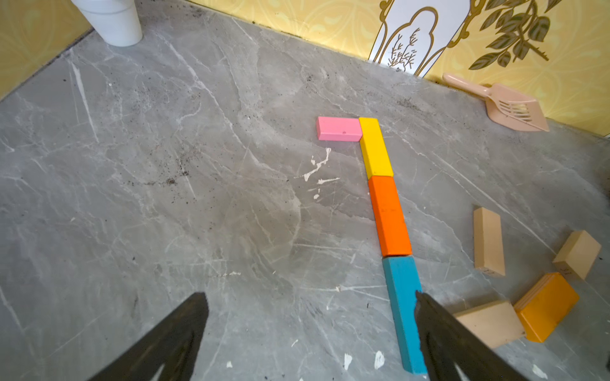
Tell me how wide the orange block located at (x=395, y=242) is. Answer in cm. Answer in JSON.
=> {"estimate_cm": 3.2}
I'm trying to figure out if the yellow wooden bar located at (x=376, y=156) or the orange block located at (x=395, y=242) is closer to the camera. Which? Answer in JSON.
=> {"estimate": "orange block"}
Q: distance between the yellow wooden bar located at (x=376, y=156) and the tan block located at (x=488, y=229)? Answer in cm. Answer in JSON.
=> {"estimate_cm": 15.8}
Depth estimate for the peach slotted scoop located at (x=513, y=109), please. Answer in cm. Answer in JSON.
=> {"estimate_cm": 38.8}
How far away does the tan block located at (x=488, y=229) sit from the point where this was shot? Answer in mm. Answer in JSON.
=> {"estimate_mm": 261}
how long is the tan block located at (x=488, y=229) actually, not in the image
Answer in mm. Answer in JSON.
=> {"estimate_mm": 76}
